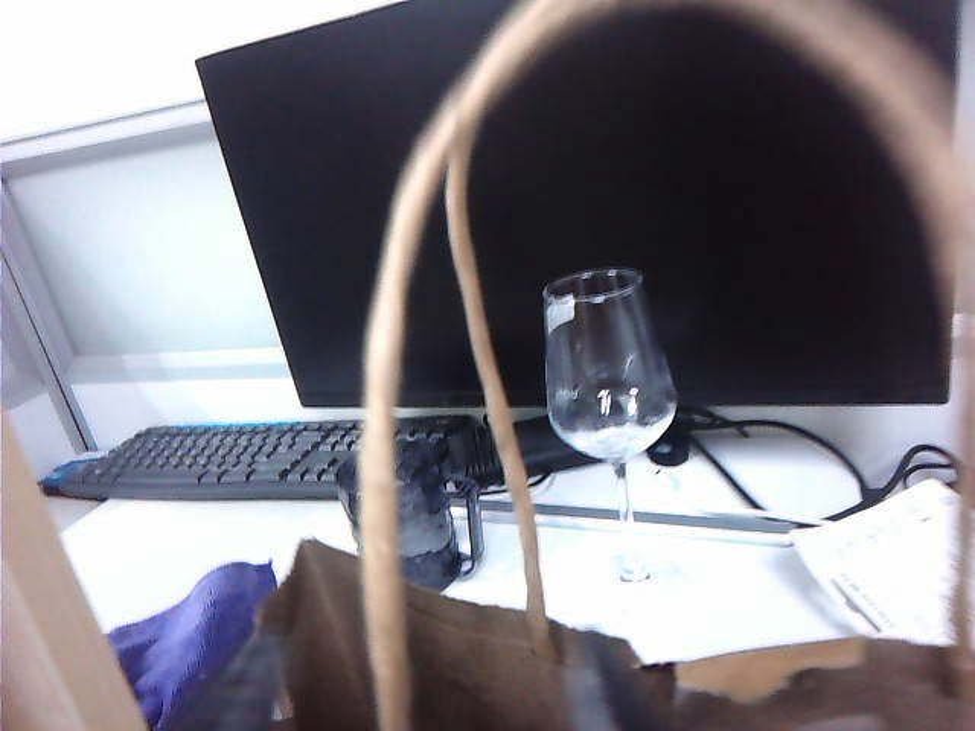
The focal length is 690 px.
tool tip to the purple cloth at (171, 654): 442mm
